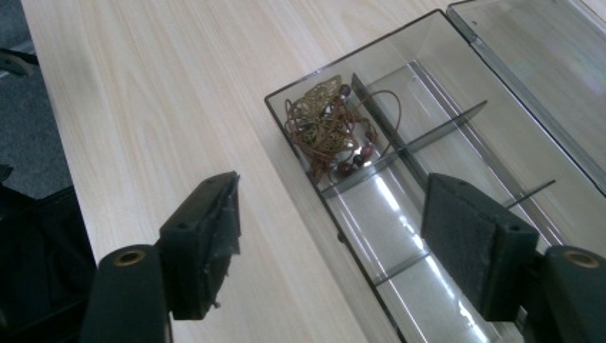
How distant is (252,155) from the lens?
220 millimetres

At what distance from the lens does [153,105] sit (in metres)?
0.24

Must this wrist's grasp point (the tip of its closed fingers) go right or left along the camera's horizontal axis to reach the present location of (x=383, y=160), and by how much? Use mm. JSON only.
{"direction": "right", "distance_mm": 41}

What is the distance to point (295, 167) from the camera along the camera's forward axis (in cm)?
21.4

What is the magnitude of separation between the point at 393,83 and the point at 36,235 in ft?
1.36

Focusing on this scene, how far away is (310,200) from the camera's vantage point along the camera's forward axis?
0.21 metres

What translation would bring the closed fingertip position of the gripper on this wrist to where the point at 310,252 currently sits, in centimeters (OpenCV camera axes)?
(-0.3, 4.5, 8.4)

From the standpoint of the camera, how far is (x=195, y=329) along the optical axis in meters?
0.19

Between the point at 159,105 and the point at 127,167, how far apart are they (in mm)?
53

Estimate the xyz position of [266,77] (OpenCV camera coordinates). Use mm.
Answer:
(-27, -71, 237)

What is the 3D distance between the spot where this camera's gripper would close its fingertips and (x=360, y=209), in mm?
96

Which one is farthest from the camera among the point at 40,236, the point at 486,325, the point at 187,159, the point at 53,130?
the point at 53,130

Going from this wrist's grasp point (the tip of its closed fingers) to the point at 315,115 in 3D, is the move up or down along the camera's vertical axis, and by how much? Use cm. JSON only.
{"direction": "up", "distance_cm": 4.1}

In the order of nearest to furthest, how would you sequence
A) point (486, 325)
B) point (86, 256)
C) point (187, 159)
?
point (486, 325)
point (187, 159)
point (86, 256)

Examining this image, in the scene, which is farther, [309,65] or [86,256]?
[86,256]

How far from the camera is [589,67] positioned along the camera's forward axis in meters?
0.22

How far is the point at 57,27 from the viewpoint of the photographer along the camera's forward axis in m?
0.27

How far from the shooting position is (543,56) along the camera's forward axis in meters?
0.22

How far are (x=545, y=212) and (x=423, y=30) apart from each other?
13.6 centimetres

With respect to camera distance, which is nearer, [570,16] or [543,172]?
[543,172]

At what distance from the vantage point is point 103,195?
8.69 inches

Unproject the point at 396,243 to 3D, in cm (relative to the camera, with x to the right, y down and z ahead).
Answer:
(5.9, 4.5, 19.4)

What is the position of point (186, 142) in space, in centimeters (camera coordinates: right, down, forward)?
(-8.5, -2.1, 22.7)

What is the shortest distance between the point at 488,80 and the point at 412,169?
0.226ft

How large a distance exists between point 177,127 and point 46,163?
3.220 ft

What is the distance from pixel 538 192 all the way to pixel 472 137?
0.165 ft

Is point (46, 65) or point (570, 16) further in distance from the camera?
point (46, 65)
